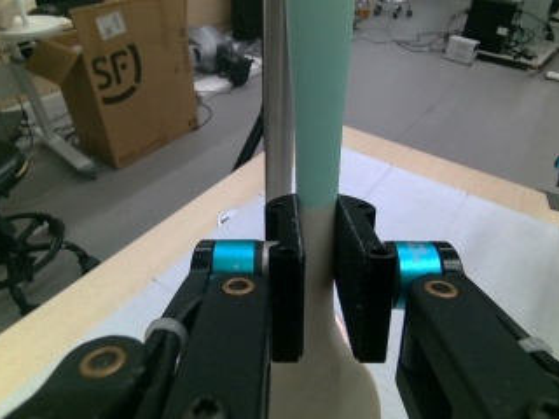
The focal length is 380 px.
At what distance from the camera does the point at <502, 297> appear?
44 centimetres
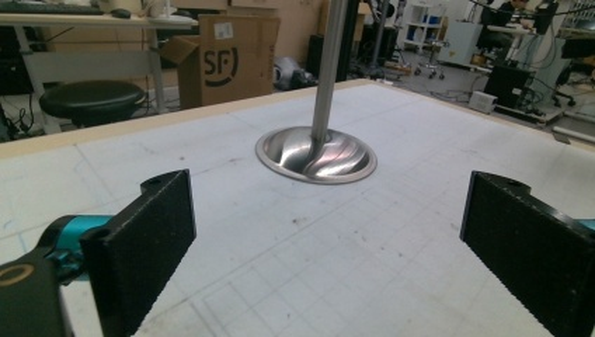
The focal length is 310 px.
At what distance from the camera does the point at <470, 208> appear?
9 centimetres
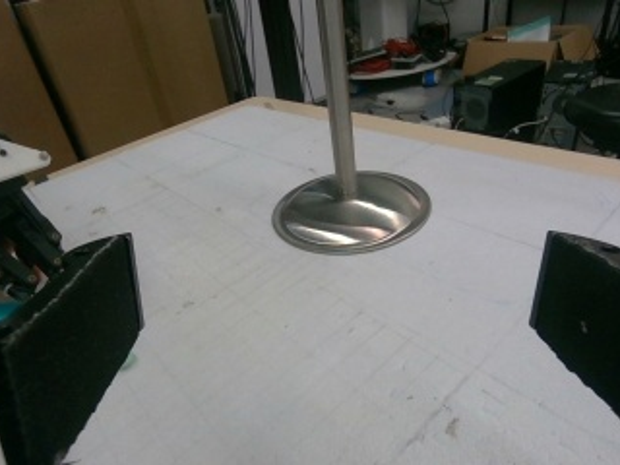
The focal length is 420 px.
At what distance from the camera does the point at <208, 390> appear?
25 centimetres
